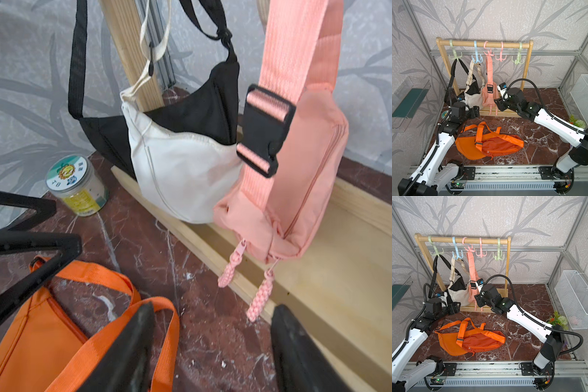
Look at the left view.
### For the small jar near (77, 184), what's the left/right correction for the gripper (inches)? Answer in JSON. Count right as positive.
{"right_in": -9.4}

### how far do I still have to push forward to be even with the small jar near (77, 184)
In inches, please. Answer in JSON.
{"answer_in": 12.6}

